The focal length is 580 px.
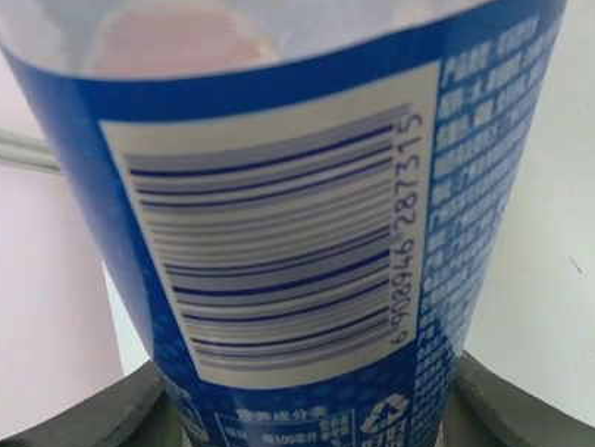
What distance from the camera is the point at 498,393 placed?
0.096m

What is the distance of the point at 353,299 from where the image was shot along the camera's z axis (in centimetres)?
7.0

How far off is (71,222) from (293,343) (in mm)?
744

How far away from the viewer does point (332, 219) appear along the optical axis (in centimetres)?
6.3

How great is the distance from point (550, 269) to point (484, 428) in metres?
0.258

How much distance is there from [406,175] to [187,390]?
44mm

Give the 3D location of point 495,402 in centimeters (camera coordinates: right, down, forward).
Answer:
(3.3, 3.0, 9.2)

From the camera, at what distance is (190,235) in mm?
62

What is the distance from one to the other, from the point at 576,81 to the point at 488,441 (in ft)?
0.967

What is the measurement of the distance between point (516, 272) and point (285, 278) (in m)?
0.297

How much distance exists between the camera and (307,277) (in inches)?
2.60

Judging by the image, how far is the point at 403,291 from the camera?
7.3cm

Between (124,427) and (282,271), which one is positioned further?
(124,427)

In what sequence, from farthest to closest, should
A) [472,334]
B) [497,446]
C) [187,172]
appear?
[472,334]
[497,446]
[187,172]

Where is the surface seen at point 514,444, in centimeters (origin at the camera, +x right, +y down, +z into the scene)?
(3.0, 3.0, 7.4)

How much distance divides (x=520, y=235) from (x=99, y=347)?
1.719 ft

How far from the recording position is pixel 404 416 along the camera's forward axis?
0.295 feet

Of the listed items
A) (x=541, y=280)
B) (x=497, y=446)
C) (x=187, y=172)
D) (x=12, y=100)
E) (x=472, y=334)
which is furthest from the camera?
(x=12, y=100)

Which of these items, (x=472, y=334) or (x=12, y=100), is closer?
(x=472, y=334)

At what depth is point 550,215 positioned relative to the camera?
0.323 m

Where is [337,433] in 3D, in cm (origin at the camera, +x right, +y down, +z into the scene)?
(0.6, 3.1, 8.4)

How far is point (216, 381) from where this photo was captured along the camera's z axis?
0.076m

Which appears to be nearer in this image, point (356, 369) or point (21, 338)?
point (356, 369)
